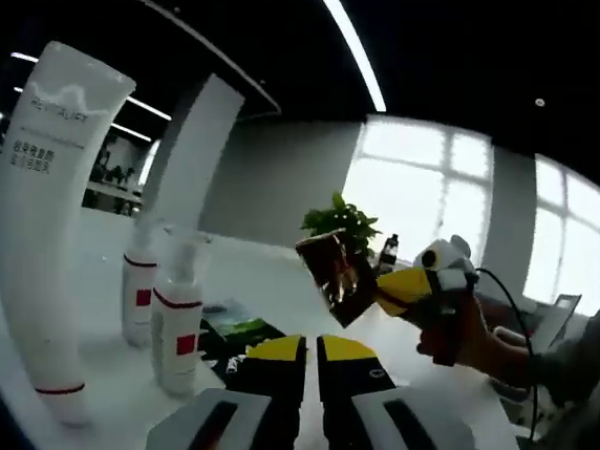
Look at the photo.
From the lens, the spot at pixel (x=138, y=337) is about 0.14 m away.
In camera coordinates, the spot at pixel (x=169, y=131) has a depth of 2.42 m.
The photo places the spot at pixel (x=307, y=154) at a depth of 2.90 m.
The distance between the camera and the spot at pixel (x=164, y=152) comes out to 2.33 m.
